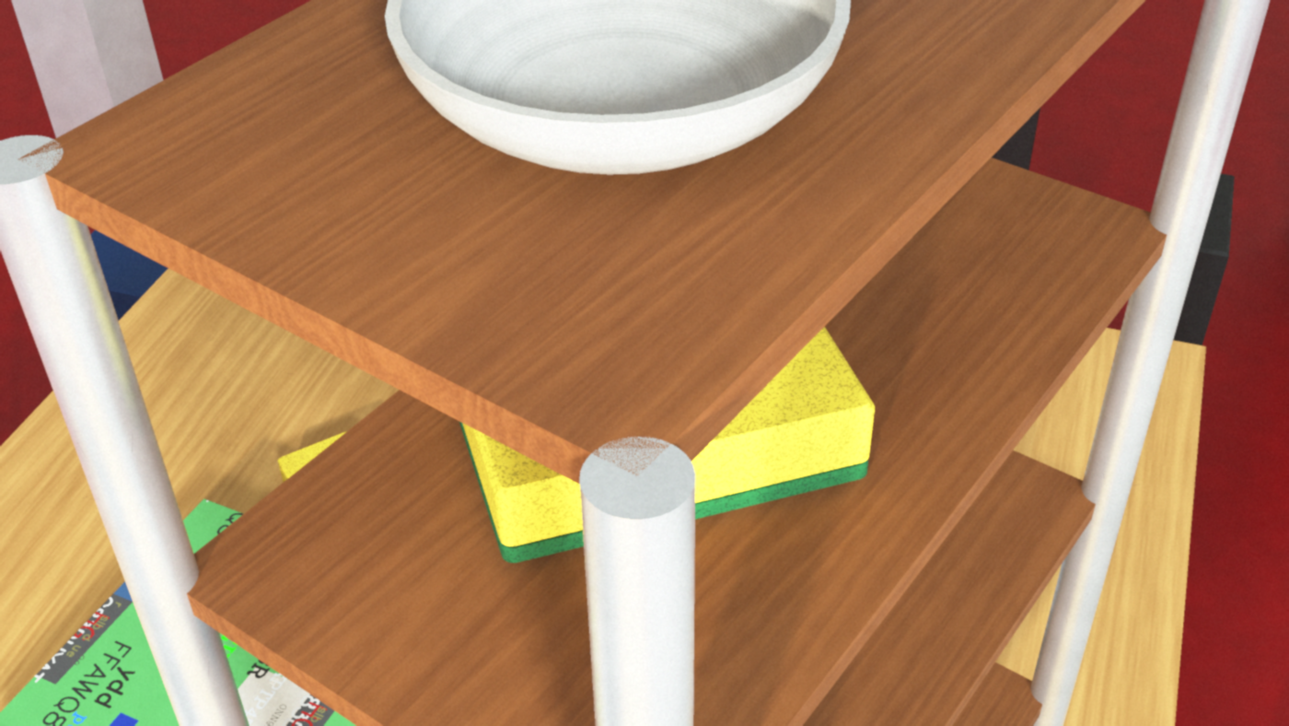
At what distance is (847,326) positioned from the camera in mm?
494

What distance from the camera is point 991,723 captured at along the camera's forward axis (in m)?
0.705

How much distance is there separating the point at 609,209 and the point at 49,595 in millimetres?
786

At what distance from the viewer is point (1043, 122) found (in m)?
3.126

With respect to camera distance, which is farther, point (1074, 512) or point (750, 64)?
point (1074, 512)

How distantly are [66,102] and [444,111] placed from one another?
2.827 metres

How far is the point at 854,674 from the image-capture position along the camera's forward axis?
558 millimetres

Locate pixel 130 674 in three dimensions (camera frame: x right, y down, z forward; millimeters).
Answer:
(-292, 177, 842)

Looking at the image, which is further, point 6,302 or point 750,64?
point 6,302

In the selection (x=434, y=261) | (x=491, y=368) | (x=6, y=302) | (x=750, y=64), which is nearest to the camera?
(x=491, y=368)

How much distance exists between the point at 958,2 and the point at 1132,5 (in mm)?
48

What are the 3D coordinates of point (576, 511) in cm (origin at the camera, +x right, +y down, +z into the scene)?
(-1.9, 4.1, 41.1)

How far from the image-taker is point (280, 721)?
81.6cm

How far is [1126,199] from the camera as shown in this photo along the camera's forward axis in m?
2.909

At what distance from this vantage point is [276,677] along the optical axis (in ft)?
2.752

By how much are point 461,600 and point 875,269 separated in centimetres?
16.7

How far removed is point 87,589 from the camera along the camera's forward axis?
38.27 inches

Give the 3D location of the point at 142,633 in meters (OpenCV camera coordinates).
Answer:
(-0.293, 0.158, 0.864)

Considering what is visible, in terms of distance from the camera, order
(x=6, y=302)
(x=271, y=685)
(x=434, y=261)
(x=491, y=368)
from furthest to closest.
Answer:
(x=6, y=302)
(x=271, y=685)
(x=434, y=261)
(x=491, y=368)

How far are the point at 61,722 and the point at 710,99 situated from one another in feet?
2.119

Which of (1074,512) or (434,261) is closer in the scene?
(434,261)

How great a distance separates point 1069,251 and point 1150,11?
3.232 meters

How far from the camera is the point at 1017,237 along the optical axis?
1.740 feet
